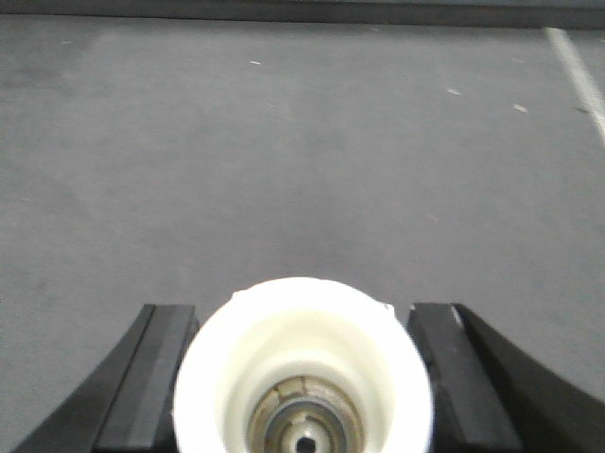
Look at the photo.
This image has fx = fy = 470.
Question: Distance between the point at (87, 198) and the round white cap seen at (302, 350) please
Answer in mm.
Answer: My estimate is 552mm.

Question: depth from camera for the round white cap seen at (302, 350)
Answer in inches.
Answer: Looks like 4.2in.

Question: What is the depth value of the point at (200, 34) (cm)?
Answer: The camera is 85.4cm from the point at (200, 34).

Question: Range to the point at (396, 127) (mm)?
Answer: 674mm or so.

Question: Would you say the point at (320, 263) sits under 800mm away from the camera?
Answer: Yes

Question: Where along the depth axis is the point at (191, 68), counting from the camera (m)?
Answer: 0.787m, roughly.

